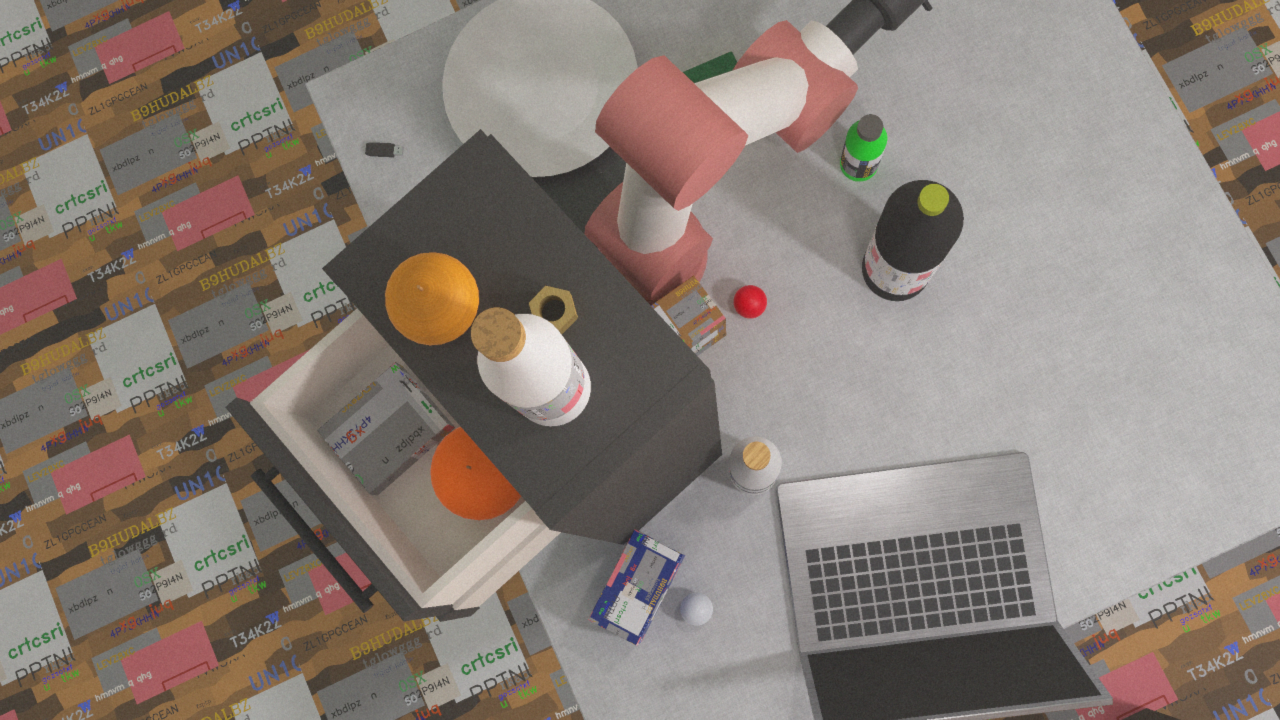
Pixel <650, 484> has a depth from the camera of 4.0 ft.
The USB stick at <383, 149> has a depth from the camera of 5.5 ft.
The box at <692, 315> has a depth from the camera of 4.9 ft.
Pixel <707, 173> has a depth from the camera of 4.2 ft.
The bottle at <863, 148> has a depth from the camera of 5.0 ft.
Pixel <585, 610> has a depth from the camera of 5.2 ft.
Weighing pixel <511, 197> against pixel <199, 215> for camera distance, the nearer is pixel <511, 197>.
Pixel <562, 231> and pixel <824, 534> differ in depth, and the closer of them is pixel <562, 231>.
